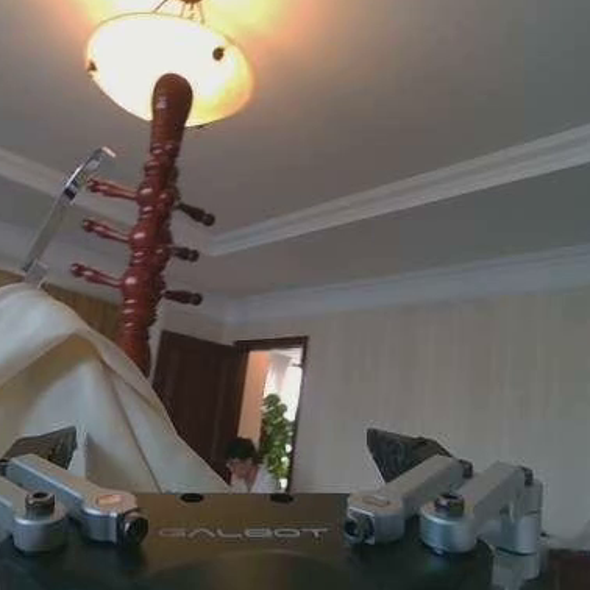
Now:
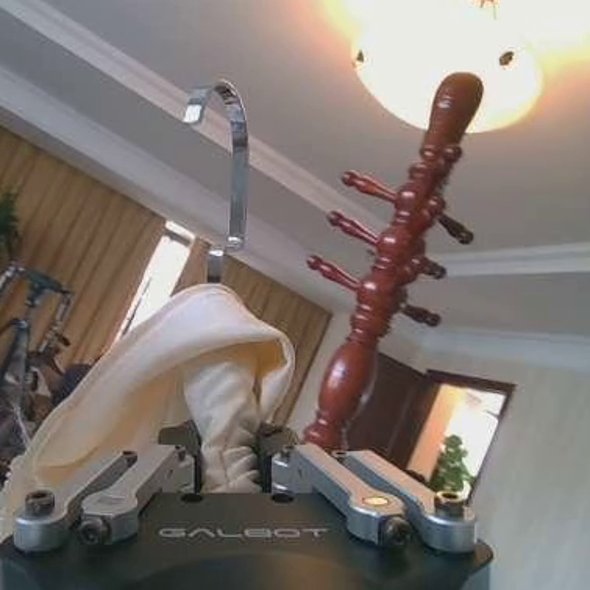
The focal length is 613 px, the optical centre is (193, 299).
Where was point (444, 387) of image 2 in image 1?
[252, 354]
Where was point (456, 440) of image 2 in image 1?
[274, 399]
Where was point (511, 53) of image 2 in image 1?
[221, 49]
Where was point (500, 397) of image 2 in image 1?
[299, 349]
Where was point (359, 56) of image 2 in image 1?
[92, 67]
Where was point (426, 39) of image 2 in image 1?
[147, 44]
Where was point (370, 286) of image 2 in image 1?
[131, 281]
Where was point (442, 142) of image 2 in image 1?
[165, 140]
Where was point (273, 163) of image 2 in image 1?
[44, 177]
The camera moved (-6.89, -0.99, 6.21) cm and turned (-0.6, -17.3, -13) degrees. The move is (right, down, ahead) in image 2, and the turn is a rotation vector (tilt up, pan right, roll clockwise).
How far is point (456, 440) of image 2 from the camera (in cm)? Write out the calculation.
Match in image 1: (274, 399)
Lens distortion: small
With the camera's turn undone = (274, 399) rotated by (0.6, 17.3, 13) degrees = (447, 440)
Parallax in x = 447 − 456 = -9 px, too small to triangulate
Depth by eye ≈ 475.9 cm
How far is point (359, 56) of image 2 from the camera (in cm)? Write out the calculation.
Match in image 1: (92, 67)
Lens distortion: small
With the camera's turn undone = (92, 67) rotated by (0.6, 17.3, 13) degrees = (333, 62)
Parallax in x = 333 − 359 = -26 px
Pixels from centre = 333 − 193 = 140 px
Depth = (focal length × move right − pixels from centre × move ahead) ÷ parallax = (613 × (-6.89) − 140 × 6.21) ÷ (-26) = (-4223.57 − 869.4) ÷ (-26) = -5092.97 ÷ (-26) = 195.9 cm
